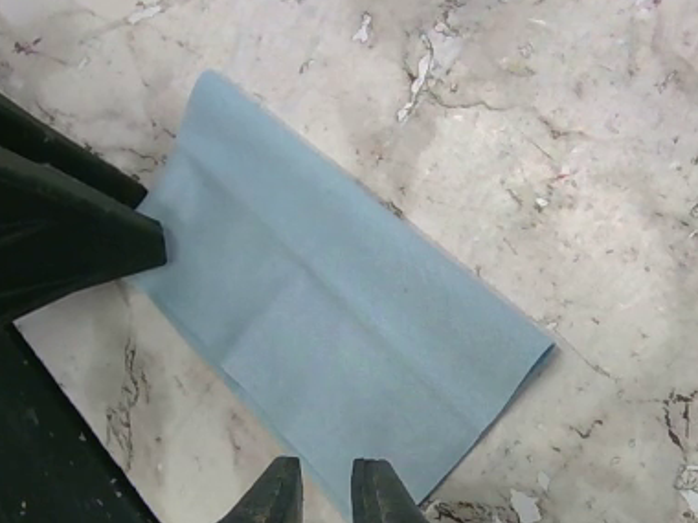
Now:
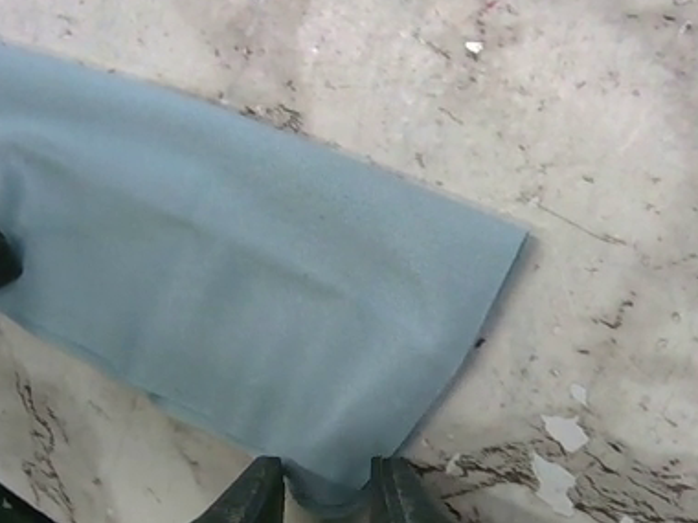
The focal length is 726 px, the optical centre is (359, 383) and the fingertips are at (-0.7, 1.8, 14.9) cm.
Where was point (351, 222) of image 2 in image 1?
[427, 300]
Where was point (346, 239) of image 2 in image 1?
[412, 311]
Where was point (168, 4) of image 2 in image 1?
[334, 108]
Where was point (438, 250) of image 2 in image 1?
[483, 339]
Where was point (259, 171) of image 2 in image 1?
[372, 242]
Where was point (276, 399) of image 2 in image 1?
[328, 418]
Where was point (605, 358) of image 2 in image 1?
[570, 459]
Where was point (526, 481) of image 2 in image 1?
out of view
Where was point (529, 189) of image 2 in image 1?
[551, 316]
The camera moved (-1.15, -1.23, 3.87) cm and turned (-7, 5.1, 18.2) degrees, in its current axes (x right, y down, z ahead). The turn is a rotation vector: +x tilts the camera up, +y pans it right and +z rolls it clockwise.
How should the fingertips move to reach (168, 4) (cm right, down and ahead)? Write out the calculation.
Same point in image 1: (334, 108)
Lens distortion: small, but the shift is too small to rely on once the turn is undone
Estimated depth ≈ 15.3 cm
Right of the camera = (x - centre x) × depth / focal length = (168 - 359) × 15.3 / 726 = -4.0 cm
Down from the camera = (y - centre y) × depth / focal length = (4 - 383) × 15.3 / 726 = -8.0 cm
Offset = (right, down, depth) - fingertips = (-4.0, -8.0, 15.3) - (-0.7, 1.8, 14.9) = (-3.3, -9.8, 0.4) cm
If I closed now, would that point be between the fingertips? no
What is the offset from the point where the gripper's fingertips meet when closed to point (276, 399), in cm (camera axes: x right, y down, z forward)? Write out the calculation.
Same point in image 1: (328, 418)
Lens distortion: small
With the camera's turn undone = (328, 418) rotated by (7, -5.1, -18.2) degrees = (262, 349)
Shift in y = 349 - 399 = -50 px
Pixels from centre = 349 - 383 = -34 px
Depth = (focal length × move down - pixels from centre × move ahead) / shift = (726 × (-1.23) - (-34) × 3.87) / (-50) = (-892.98 - (-131.58)) / (-50) = -761.4 / (-50) = 15.2 cm
Right of the camera = (x - centre x) × depth / focal length = (276 - 359) × 15.2 / 726 = -1.7 cm
Down from the camera = (y - centre y) × depth / focal length = (399 - 383) × 15.2 / 726 = 0.3 cm
Offset = (right, down, depth) - fingertips = (-1.7, 0.3, 15.2) - (-0.7, 1.8, 14.9) = (-1.0, -1.5, 0.3) cm
If I closed now, would that point be between the fingertips? maybe
